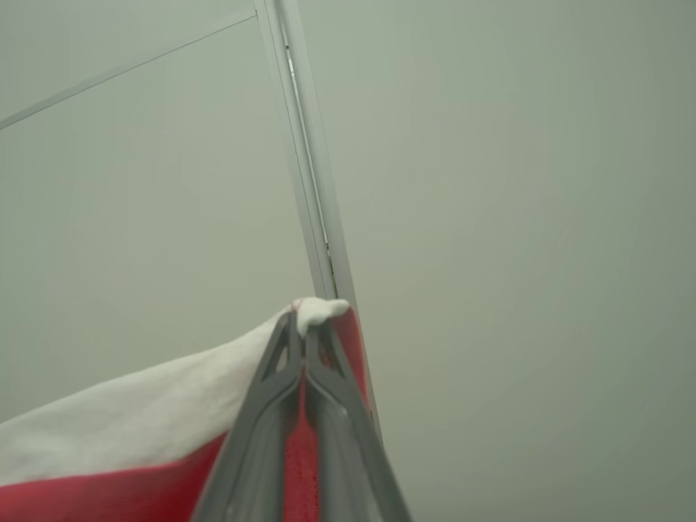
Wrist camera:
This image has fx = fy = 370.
1. quick q: the surface at (36, 142) under 160 cm from the cam?
(A) No
(B) Yes
B
2. What's the depth of the surface at (610, 116) in this frame?
(A) 34.6 cm
(B) 163.6 cm
(C) 58.1 cm
(D) 97.5 cm
C
3. Please report the distance between the lens and the surface at (361, 121).
(A) 64.9 cm
(B) 40.1 cm
(C) 15.4 cm
(D) 24.8 cm
A
4. How far into the scene is the surface at (191, 180), counting from the camera?
(A) 70.5 cm
(B) 45.8 cm
(C) 108.5 cm
A
5. Would the surface at (405, 330) be more than 150 cm from the camera in this shot?
(A) No
(B) Yes
A
6. What's the depth to the surface at (472, 62)?
(A) 61.2 cm
(B) 43.3 cm
A
7. Taking depth into account, what's the distance between the surface at (610, 116) and the surface at (36, 142)?
(A) 382.4 cm
(B) 107.2 cm
(C) 202.5 cm
B
8. What's the range from the camera to the surface at (238, 224)?
(A) 118.9 cm
(B) 203.9 cm
(C) 69.4 cm
(D) 40.4 cm
C
